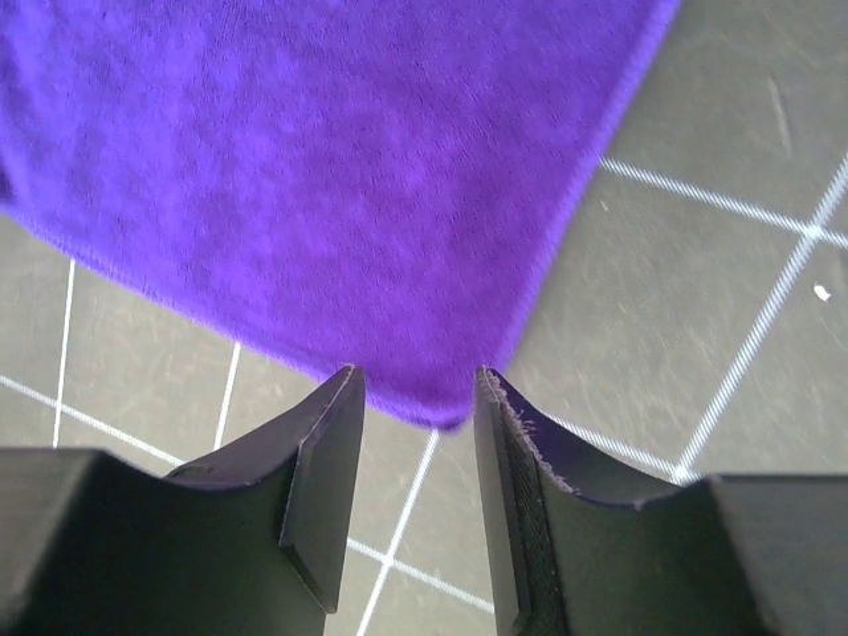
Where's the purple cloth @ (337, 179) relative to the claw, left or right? Going by the photo, left.
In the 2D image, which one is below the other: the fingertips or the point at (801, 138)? The fingertips appear below the point at (801, 138) in the 2D image.
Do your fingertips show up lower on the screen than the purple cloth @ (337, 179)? Yes.
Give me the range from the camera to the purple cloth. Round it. Roughly 22 centimeters from the viewpoint.
